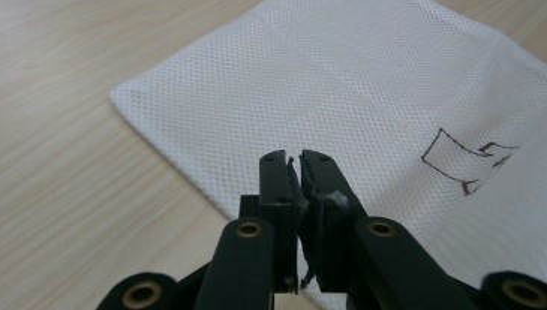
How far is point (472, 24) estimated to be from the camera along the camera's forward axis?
0.312 m

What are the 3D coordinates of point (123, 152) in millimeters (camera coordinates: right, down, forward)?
(-97, -2, 208)

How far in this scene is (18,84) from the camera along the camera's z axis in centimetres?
22.5

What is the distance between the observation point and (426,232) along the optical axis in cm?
20.1

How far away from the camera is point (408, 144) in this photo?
0.766 ft

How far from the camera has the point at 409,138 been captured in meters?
0.237

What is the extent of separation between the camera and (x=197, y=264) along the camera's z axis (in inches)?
7.00

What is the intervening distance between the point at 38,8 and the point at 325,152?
26.5 centimetres

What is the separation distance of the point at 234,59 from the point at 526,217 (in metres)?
0.233

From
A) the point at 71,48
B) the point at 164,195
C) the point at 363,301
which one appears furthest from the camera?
the point at 71,48

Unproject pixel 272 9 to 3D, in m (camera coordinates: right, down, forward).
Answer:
(-0.001, -0.132, 0.293)

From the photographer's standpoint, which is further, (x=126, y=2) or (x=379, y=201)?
(x=126, y=2)

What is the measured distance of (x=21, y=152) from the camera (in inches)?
7.88

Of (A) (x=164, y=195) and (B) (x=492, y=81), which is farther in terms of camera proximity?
(B) (x=492, y=81)

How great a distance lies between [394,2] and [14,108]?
0.333 m

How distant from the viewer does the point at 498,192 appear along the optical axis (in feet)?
0.726

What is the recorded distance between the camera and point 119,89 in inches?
9.13

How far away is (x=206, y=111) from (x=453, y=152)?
7.06 inches

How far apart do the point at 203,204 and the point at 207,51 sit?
0.130 m

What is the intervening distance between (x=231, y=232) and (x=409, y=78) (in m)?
0.242

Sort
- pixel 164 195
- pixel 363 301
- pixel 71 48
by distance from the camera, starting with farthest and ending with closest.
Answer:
1. pixel 71 48
2. pixel 164 195
3. pixel 363 301

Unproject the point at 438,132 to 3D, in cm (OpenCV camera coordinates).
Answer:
(12.2, -1.7, 24.2)

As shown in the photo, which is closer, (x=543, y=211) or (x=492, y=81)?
(x=543, y=211)
